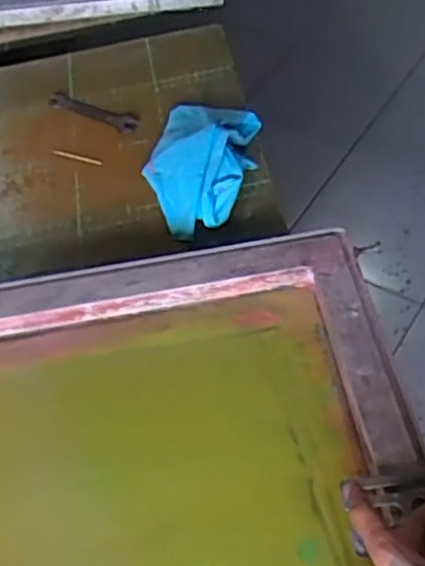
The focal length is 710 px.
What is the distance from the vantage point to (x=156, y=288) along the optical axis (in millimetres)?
605

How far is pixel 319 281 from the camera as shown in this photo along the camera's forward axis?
23.69 inches

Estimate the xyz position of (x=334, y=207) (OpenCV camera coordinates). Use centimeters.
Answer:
(35.4, -21.9, 202.5)

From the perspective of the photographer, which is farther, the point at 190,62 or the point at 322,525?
the point at 190,62

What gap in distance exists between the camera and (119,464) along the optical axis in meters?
0.530

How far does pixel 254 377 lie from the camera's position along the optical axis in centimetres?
58.0

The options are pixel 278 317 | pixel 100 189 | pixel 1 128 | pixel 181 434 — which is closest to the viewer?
pixel 181 434

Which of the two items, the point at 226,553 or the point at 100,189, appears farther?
the point at 100,189

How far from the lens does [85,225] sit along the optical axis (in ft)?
2.322

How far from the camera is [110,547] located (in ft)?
1.632

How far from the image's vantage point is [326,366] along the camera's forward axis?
0.573 m

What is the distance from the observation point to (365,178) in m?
2.027

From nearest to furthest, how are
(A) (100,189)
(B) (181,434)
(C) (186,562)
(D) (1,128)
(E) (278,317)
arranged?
1. (C) (186,562)
2. (B) (181,434)
3. (E) (278,317)
4. (A) (100,189)
5. (D) (1,128)

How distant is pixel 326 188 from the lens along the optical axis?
2.016 m

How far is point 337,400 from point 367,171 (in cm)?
157.3

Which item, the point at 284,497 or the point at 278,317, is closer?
the point at 284,497

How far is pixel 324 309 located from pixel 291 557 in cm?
19.6

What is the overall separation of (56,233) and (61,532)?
30.6cm

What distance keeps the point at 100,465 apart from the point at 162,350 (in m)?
0.110

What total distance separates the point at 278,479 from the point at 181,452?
2.95 inches

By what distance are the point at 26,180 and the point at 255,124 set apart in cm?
25.1

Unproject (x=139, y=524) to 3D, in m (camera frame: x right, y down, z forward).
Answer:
(-0.051, 0.169, 0.508)

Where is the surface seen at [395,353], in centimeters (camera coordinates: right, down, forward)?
(39.7, 15.2, 152.8)
